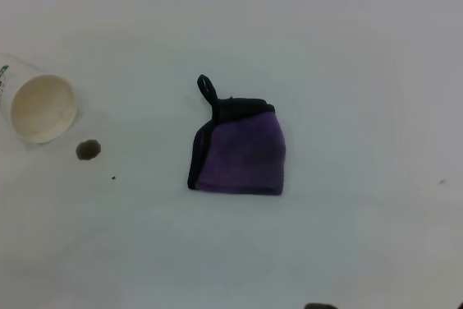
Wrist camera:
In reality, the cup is 3.0 in wide.
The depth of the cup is 24.8 in.
